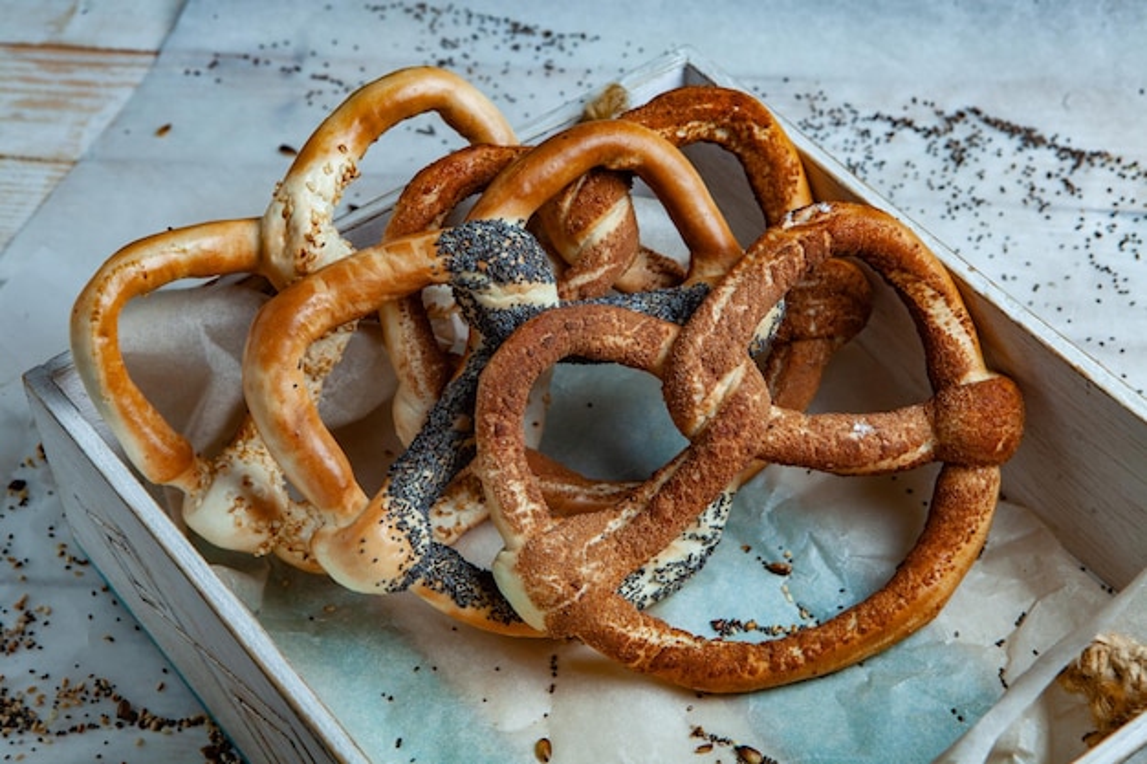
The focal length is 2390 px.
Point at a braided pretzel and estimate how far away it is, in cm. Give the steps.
Position in the image: (737, 438)
Endpoints: (495, 559), (1008, 380)
Size in the image = sqrt((1008 - 495)^2 + (559 - 380)^2) = 543 px
Physical size ≈ 14.5 cm
Distance from the camera = focal length * physical size / size in the image = 2390 * 14.5 / 543 = 63.8 cm
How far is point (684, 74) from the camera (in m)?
0.74
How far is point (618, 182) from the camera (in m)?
0.67
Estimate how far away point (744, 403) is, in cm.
63.3
